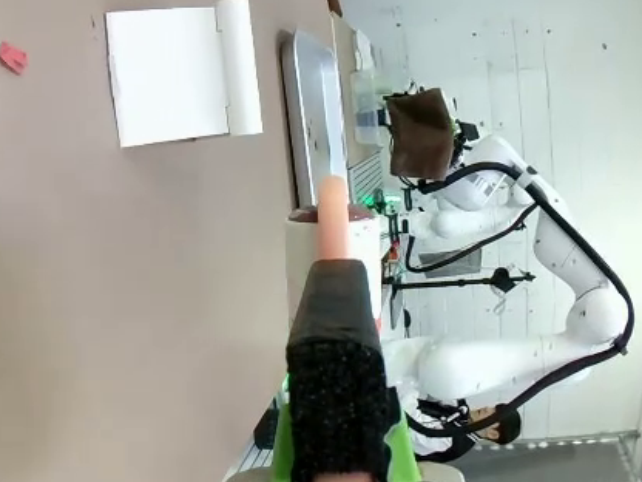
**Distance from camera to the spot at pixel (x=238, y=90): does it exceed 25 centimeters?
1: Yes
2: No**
1

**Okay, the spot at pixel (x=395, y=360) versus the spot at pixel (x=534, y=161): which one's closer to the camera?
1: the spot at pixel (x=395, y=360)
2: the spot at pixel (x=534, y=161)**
1

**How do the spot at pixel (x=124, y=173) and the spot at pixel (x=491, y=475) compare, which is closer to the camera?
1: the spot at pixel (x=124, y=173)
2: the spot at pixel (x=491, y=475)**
1

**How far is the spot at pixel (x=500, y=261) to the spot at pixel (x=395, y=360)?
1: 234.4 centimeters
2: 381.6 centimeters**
1

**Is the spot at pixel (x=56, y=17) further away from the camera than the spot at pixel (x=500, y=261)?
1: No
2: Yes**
1

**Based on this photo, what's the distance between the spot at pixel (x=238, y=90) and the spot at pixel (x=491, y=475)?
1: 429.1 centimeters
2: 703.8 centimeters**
1

